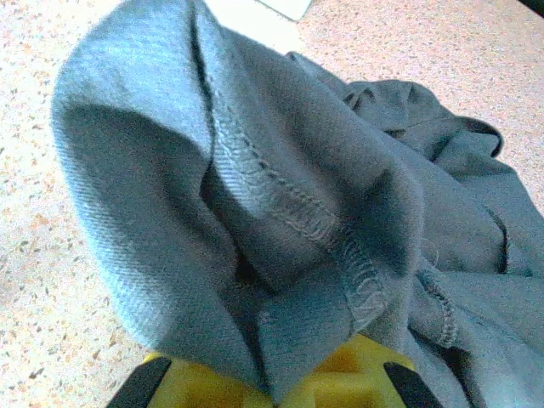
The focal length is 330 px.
- Tell me which of the surface at 87,354 and the surface at 170,274 is more distant from the lens. Answer in a sentence.
- Between the surface at 87,354 and the surface at 170,274, the one lying at greater depth is the surface at 87,354.
- Kindly provide the distance between the surface at 142,61 and the t-shirt at 255,195. (Unit: cm) Answer in a sentence.
- The distance of the surface at 142,61 from the t-shirt at 255,195 is about 3.2 cm.
- How far back from the lens is the t-shirt at 255,195 (cm)? Answer in a sentence.
- The camera is separated from the t-shirt at 255,195 by 6.8 cm.
- From the camera, how far is the surface at 6,167 (cm)? Answer in a sentence.
- In this image, the depth of the surface at 6,167 is roughly 18.2 cm.
